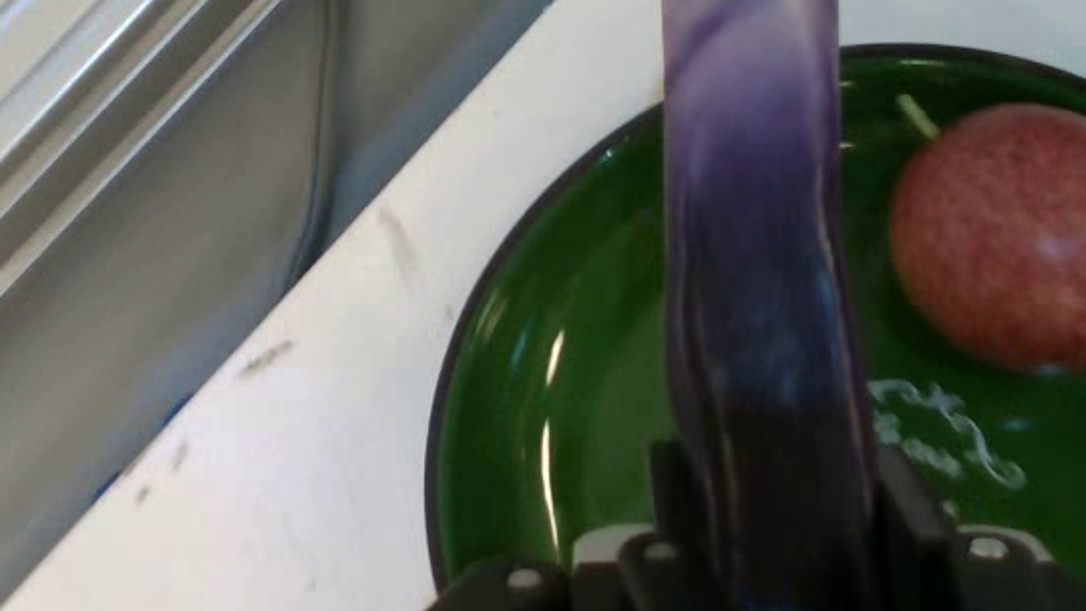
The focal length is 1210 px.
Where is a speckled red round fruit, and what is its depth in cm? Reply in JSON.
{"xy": [1032, 238], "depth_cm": 26.8}
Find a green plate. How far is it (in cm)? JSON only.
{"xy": [550, 409], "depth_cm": 34.1}
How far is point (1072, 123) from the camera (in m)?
0.278
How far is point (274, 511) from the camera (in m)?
0.357
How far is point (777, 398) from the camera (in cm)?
16.1
